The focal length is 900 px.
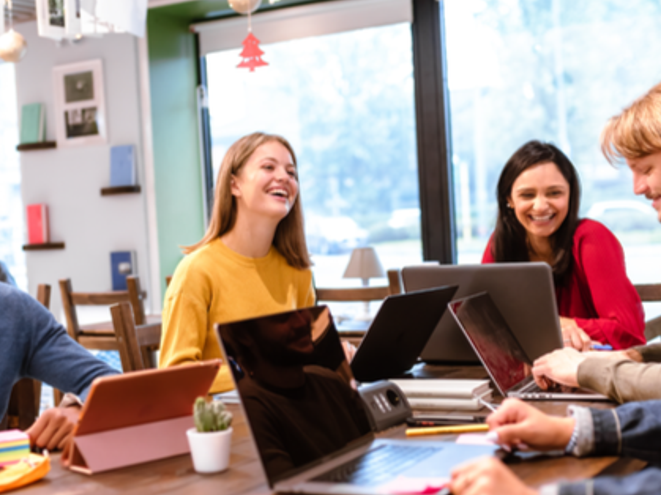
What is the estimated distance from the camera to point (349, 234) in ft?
20.0

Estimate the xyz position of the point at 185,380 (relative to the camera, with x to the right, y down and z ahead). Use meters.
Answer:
(-0.25, 0.23, 1.53)

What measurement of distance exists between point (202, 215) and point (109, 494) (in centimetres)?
514

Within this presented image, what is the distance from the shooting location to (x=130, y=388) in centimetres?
146

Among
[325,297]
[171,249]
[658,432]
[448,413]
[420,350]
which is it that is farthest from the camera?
[171,249]

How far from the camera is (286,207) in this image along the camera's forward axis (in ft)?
8.65

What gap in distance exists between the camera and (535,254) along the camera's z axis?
2967mm

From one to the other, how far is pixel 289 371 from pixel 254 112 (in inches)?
197

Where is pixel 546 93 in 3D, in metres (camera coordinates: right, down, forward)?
(1.29, -0.91, 5.37)

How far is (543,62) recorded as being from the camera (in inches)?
211

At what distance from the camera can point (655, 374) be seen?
1.72 metres

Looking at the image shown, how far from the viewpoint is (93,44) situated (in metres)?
6.12

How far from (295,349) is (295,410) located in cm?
11

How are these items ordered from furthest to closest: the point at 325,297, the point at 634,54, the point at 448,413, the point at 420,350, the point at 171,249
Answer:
the point at 171,249 > the point at 634,54 > the point at 325,297 > the point at 420,350 > the point at 448,413

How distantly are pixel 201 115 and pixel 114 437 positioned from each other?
5057 mm

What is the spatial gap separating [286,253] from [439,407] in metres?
0.97

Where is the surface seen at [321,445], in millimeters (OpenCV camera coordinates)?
(-15, 317, 1435)

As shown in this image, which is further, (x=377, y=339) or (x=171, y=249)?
(x=171, y=249)

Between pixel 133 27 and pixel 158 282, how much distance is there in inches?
93.9

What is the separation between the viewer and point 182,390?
156cm

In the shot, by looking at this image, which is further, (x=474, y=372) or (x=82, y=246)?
(x=82, y=246)

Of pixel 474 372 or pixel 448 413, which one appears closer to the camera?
pixel 448 413

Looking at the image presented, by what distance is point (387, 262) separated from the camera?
5.92 m
